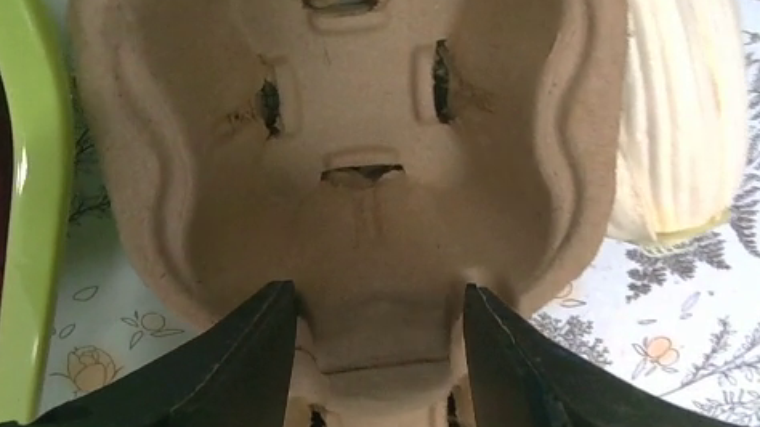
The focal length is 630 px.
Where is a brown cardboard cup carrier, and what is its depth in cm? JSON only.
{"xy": [350, 44], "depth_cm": 15.7}
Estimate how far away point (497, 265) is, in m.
0.153
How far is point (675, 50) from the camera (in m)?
0.157
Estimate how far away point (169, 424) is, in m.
0.069
